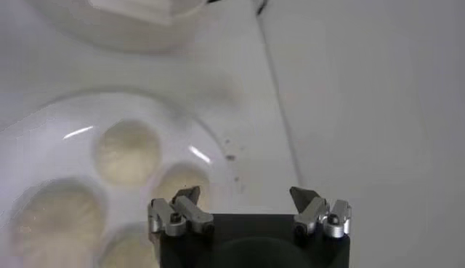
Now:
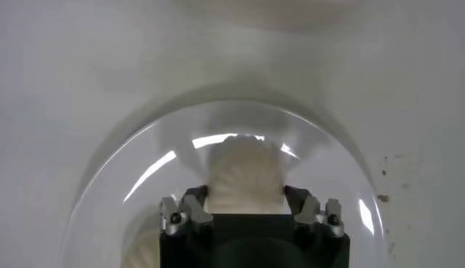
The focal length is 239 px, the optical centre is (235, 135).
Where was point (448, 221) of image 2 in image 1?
[271, 169]
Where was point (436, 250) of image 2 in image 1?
[268, 188]
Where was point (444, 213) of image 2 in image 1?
[268, 164]
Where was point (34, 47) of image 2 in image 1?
out of view
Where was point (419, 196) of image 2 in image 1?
[252, 154]
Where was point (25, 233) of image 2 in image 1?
out of view
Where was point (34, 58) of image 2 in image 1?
out of view
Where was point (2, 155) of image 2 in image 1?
out of view
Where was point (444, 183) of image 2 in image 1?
[265, 145]
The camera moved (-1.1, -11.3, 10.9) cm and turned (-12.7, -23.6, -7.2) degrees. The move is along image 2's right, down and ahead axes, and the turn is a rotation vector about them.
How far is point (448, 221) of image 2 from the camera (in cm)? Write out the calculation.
Match in image 1: (271, 169)
Lens distortion: small
Without the rotation = (271, 169) rotated by (12.7, 23.6, 7.2) degrees = (382, 128)
Parallax in y = 128 - 221 = -93 px
Pixels from centre = 128 - 135 = -7 px
Depth = (focal length * move down - pixels from centre * move ahead) / parallax = (239 * (-11.3) - (-7) * 10.9) / (-93) = (-2700.7 - (-76.3)) / (-93) = -2624.4 / (-93) = 28.2 cm
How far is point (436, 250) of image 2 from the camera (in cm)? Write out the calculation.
Match in image 1: (268, 188)
Lens distortion: small
Without the rotation = (268, 188) rotated by (12.7, 23.6, 7.2) degrees = (374, 148)
Parallax in y = 148 - 250 = -102 px
Pixels from centre = 148 - 135 = 13 px
Depth = (focal length * move down - pixels from centre * move ahead) / parallax = (239 * (-11.3) - 13 * 10.9) / (-102) = (-2700.7 - 141.7) / (-102) = -2842.4 / (-102) = 27.9 cm
